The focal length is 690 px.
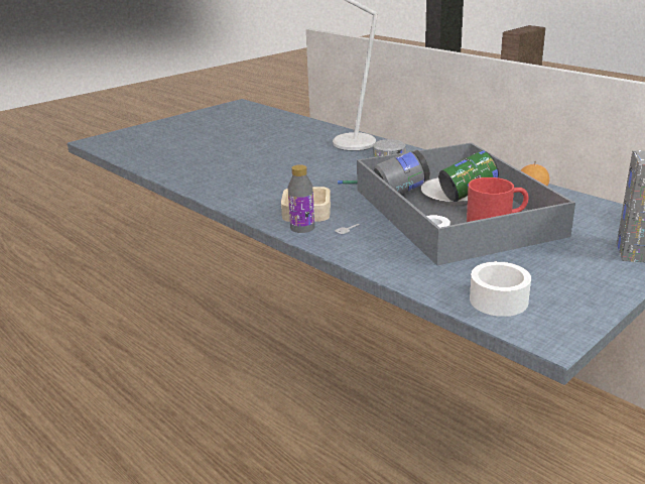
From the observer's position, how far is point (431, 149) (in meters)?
1.626

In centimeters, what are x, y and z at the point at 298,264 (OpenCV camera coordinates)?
(-9.8, 9.4, 287.8)

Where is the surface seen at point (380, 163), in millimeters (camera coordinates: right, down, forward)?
(128, -173, 1527)

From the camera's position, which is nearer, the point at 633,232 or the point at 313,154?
the point at 633,232

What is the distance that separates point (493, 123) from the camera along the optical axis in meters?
2.043

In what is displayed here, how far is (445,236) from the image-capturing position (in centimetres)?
125.0

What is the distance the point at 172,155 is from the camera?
6.146ft

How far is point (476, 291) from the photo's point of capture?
44.23 inches

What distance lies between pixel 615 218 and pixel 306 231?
25.53 inches

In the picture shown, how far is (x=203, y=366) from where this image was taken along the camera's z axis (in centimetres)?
228.1

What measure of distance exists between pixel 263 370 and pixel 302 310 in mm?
375

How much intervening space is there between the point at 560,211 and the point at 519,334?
36.0cm

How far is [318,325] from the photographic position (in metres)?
2.467

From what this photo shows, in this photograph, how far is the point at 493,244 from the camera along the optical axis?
1296 millimetres

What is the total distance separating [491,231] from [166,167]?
2.928 ft

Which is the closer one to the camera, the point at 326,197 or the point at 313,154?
the point at 326,197

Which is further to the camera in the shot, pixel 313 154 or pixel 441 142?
pixel 441 142
